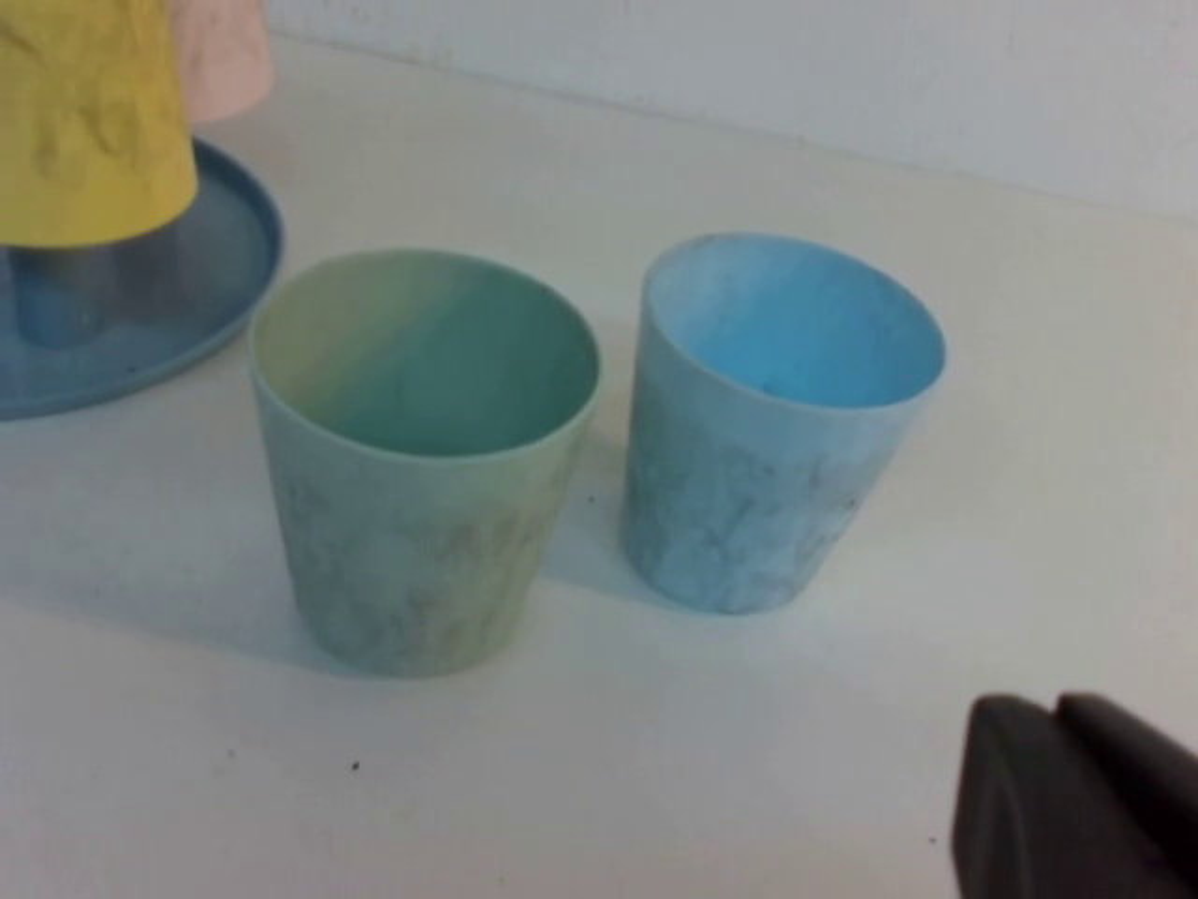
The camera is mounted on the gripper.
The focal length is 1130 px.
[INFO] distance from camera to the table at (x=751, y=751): 296 millimetres
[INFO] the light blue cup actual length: 106 millimetres
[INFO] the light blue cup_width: 70 millimetres
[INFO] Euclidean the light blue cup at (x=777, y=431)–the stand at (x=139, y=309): 228 millimetres
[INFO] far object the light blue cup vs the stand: The stand
